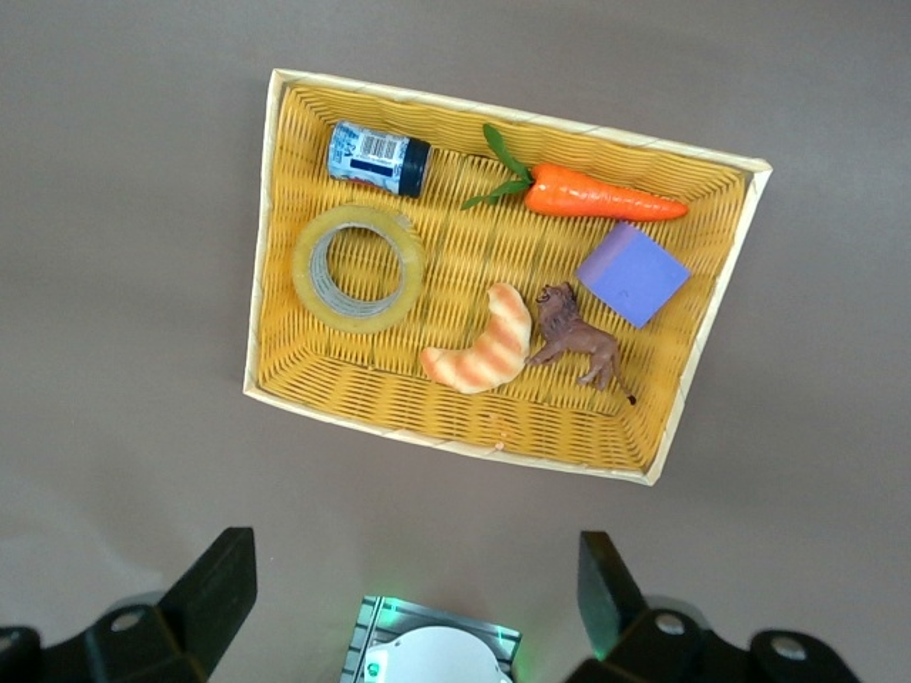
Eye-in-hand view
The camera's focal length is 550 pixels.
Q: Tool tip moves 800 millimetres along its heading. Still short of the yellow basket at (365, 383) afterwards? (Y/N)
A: N.
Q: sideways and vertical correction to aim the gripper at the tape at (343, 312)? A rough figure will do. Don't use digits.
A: Eighty-eight millimetres left; fifty millimetres up.
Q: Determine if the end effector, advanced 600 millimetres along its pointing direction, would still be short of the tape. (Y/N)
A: N.
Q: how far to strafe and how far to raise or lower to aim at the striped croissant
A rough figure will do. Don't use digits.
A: Forty-three millimetres right; three millimetres up.
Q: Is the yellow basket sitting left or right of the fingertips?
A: Left.
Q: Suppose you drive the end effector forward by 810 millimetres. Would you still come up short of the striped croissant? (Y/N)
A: N.
